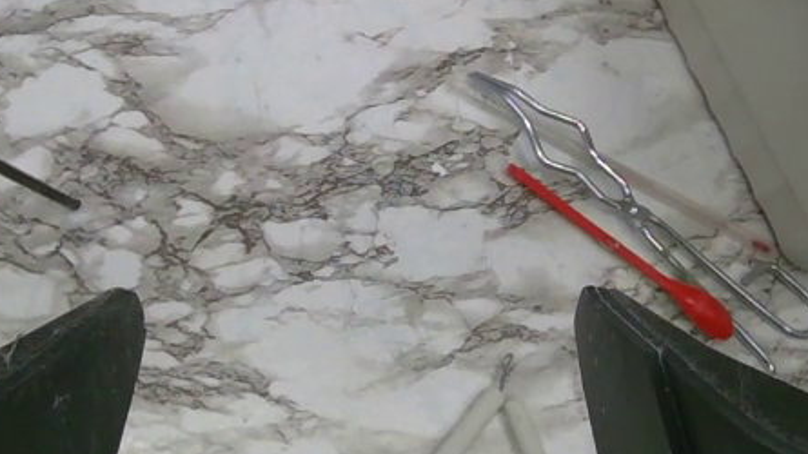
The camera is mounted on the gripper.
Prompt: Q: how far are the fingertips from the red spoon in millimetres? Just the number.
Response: 309

